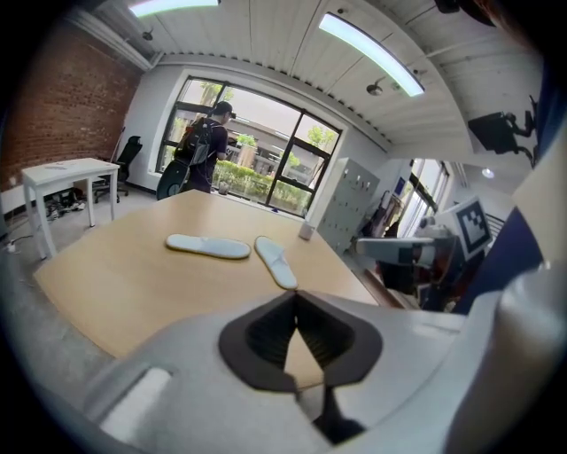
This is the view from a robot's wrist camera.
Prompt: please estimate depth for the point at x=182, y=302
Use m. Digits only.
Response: 0.20

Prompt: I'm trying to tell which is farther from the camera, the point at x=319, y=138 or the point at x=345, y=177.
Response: point at x=319, y=138

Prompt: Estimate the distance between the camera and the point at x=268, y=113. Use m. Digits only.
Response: 2.10

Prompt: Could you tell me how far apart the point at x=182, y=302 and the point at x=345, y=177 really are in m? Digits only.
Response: 2.41

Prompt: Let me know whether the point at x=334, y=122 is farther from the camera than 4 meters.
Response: No.

